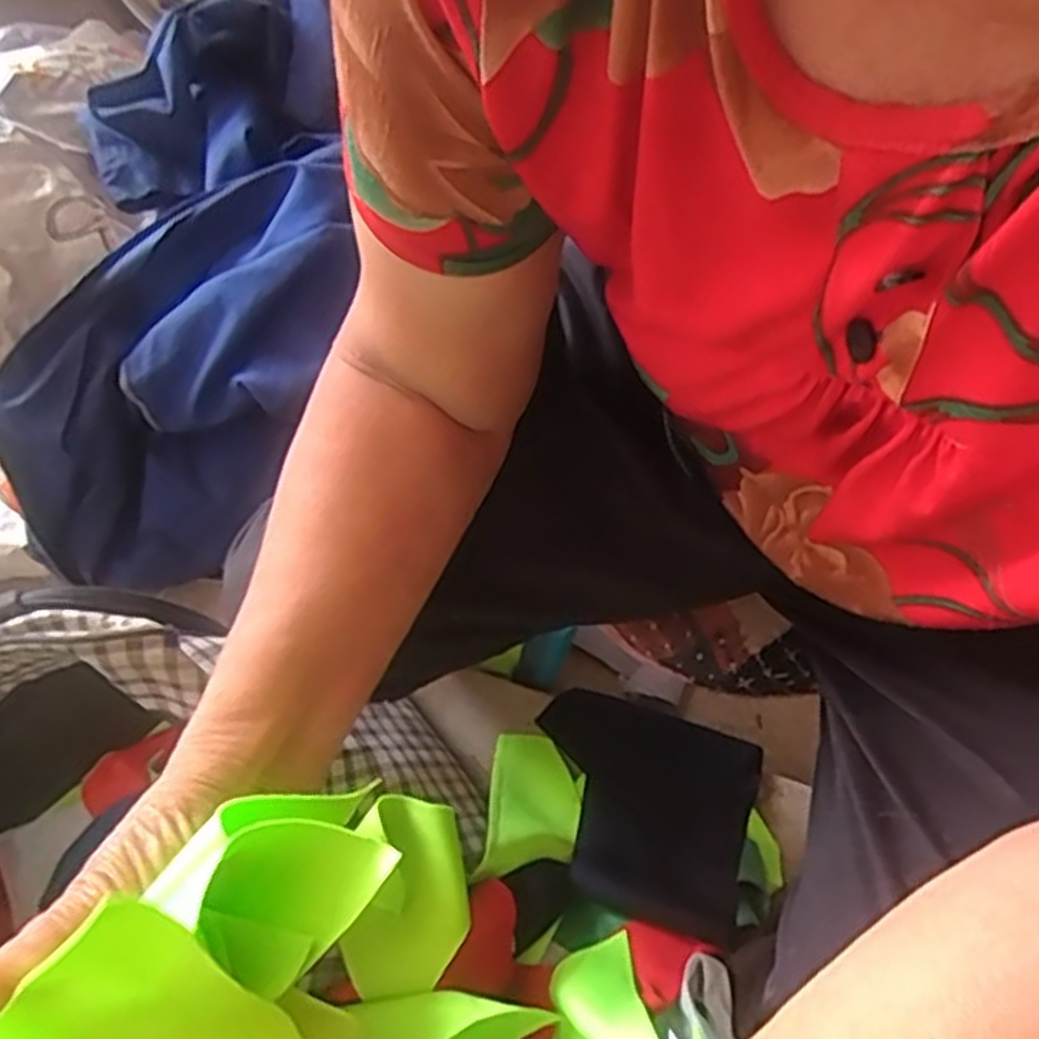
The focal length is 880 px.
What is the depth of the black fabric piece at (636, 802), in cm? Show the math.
Edge pixels: (561, 693), (729, 945)
True size ≈ 23.0 cm
Apparent size = √((729 - 561)² + (945 - 693)²) = 303 px
Depth = focal length × true size / apparent size = 880 × 23.0 / 303 = 66.8 cm
